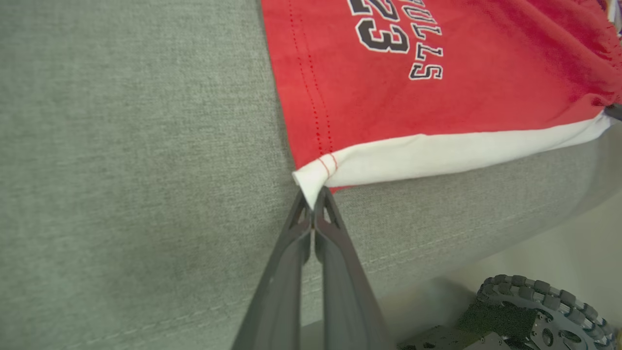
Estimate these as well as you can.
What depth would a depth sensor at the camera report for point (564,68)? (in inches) 6.7
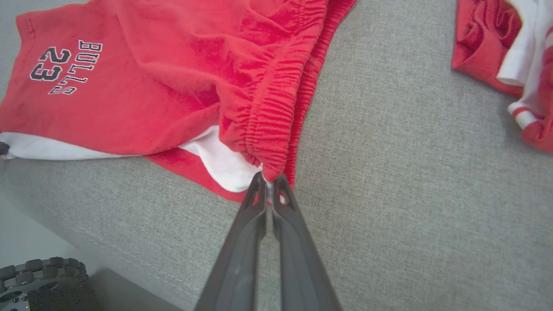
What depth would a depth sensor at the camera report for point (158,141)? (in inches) 5.4
